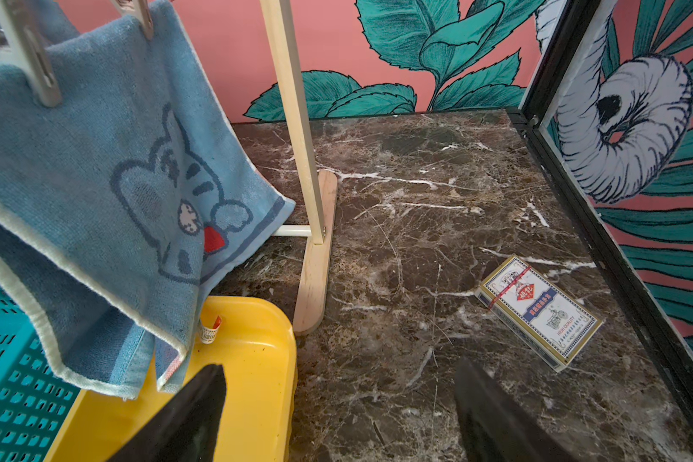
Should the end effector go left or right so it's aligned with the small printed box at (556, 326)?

right

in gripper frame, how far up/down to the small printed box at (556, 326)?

down: 4.4 inches

